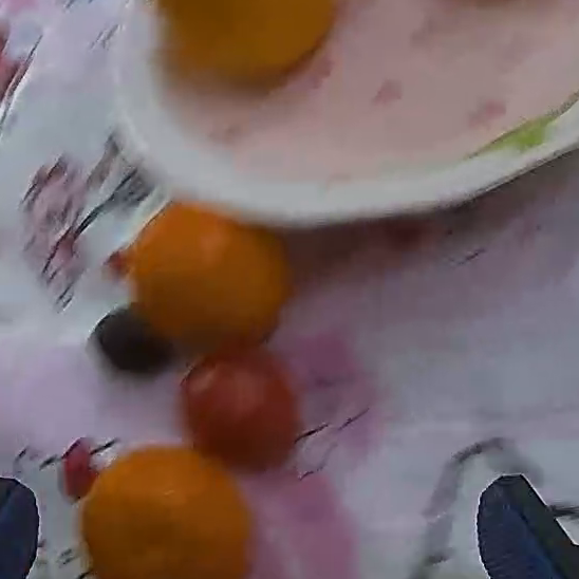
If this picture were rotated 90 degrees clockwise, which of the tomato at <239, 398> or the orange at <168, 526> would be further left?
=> The orange.
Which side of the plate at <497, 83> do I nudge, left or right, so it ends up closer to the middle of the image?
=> Right.
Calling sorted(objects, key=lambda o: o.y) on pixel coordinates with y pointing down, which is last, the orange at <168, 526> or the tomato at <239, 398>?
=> The orange.
